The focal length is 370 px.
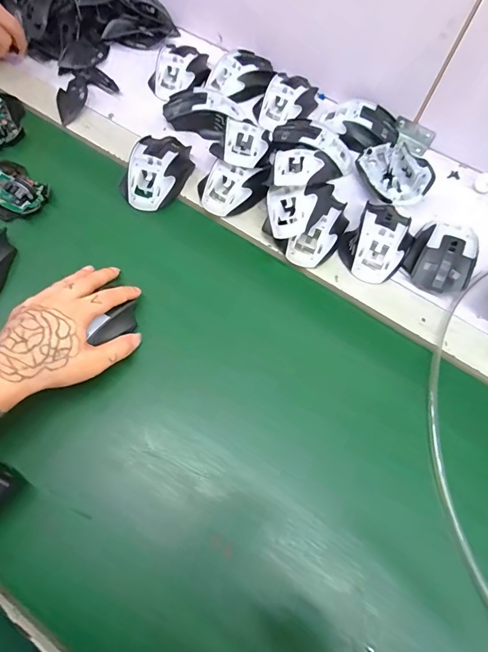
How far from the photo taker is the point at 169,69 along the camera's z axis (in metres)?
0.548

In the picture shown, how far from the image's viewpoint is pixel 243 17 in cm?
57.5

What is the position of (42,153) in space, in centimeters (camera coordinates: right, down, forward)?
(-28.7, -24.6, 53.0)

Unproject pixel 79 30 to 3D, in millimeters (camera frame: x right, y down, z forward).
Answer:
(-254, -456, 572)

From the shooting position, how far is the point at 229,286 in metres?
0.436

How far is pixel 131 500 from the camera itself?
36.7 cm

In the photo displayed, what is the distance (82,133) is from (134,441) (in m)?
0.423

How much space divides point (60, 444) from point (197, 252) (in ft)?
0.809

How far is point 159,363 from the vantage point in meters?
0.413

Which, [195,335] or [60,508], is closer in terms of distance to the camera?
[60,508]

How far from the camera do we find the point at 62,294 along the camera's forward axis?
353 millimetres

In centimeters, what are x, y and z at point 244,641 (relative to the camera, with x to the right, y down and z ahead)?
(0.0, 27.5, 32.4)

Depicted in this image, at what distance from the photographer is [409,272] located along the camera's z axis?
437mm

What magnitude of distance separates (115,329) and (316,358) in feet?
0.736

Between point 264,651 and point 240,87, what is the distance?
672 mm

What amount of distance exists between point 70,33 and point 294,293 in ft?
1.751

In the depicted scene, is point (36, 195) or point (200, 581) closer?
point (200, 581)

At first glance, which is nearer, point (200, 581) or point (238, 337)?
point (200, 581)

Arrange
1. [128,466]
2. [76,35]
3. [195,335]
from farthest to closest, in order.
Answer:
[76,35] → [195,335] → [128,466]

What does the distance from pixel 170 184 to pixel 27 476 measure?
35.0 cm

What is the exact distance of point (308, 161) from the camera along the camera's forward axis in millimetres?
416

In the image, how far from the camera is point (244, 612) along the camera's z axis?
33.5 cm

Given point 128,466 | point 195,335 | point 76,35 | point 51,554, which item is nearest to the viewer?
point 51,554
